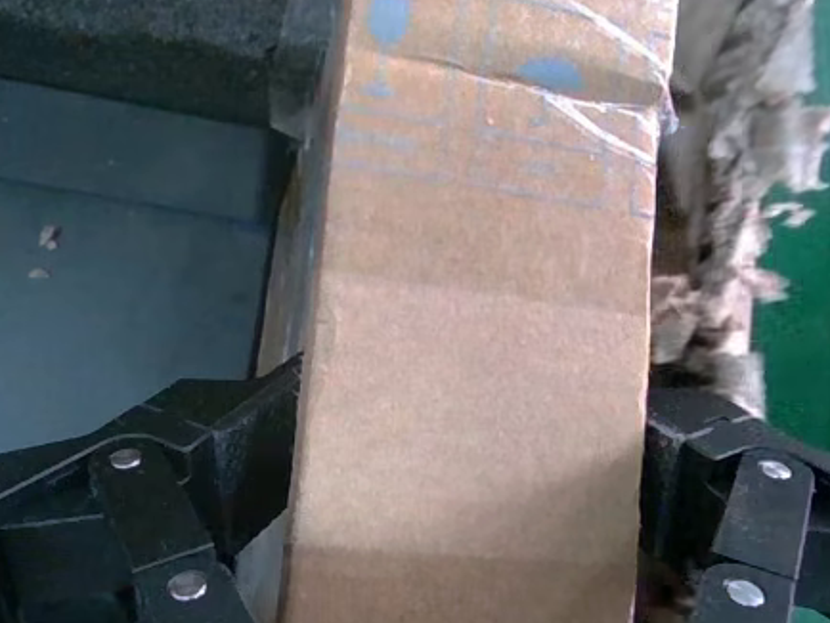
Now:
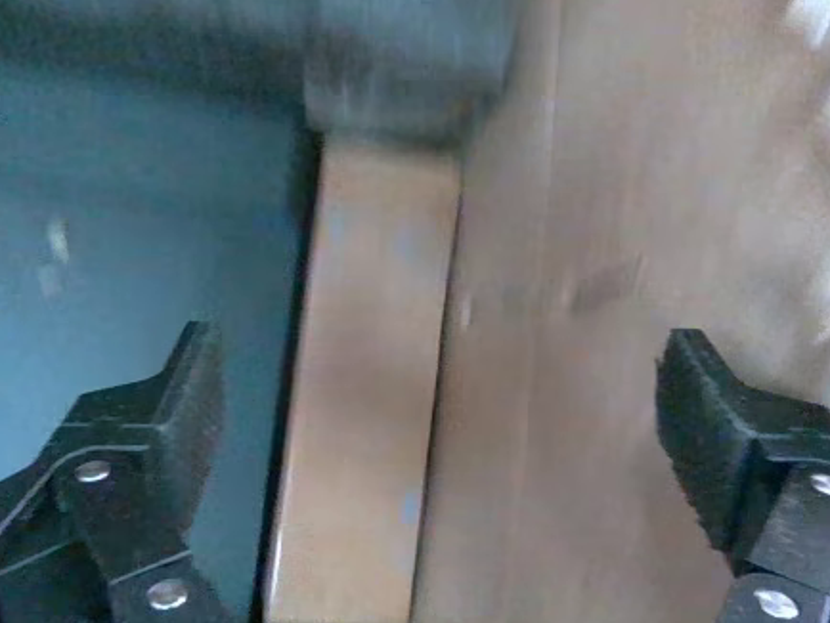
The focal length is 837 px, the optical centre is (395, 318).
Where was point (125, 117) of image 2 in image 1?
[109, 127]
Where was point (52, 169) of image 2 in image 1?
[42, 172]
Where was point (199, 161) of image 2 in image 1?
[177, 168]
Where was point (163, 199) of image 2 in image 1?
[144, 202]
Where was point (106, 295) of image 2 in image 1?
[89, 289]
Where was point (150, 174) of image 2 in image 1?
[131, 179]
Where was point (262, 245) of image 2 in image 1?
[235, 247]
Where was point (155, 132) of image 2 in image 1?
[137, 141]
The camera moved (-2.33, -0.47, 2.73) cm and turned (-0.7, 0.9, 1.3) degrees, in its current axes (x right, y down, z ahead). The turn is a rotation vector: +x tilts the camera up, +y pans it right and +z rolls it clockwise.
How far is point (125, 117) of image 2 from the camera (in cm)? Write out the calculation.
Same point in image 1: (109, 127)
Lens distortion: small
Corrected for the turn = (109, 127) rotated by (0.7, -0.9, -1.3) degrees = (89, 122)
Disparity in x = 89 - 125 = -36 px
Pixels from centre = 89 - 395 = -306 px
Depth = (focal length * move right - pixels from centre * move ahead) / disparity = (837 * (-2.33) - (-306) * 2.73) / (-36) = (-1950.21 - (-835.38)) / (-36) = -1114.83 / (-36) = 31.0 cm
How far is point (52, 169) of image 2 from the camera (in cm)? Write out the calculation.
Same point in image 1: (42, 172)
Lens distortion: small
Corrected for the turn = (42, 172) rotated by (0.7, -0.9, -1.3) degrees = (22, 169)
Disparity in x = 22 - 52 = -30 px
Pixels from centre = 22 - 395 = -373 px
Depth = (focal length * move right - pixels from centre * move ahead) / disparity = (837 * (-2.33) - (-373) * 2.73) / (-30) = (-1950.21 - (-1018.29)) / (-30) = -931.92 / (-30) = 31.1 cm
